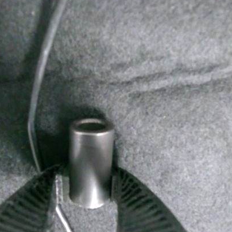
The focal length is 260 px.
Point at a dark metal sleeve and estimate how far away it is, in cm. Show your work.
Pixel: (90, 162)
Edge pixels: (69, 163), (112, 163)
Size in pixels = 112 - 69 = 43 px
Physical size: about 2.1 cm
Distance from the camera = focal length * physical size / size in pixels = 260 * 2.1 / 43 = 12.7 cm
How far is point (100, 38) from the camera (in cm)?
13.2
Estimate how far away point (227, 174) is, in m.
0.156
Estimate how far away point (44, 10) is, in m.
0.127
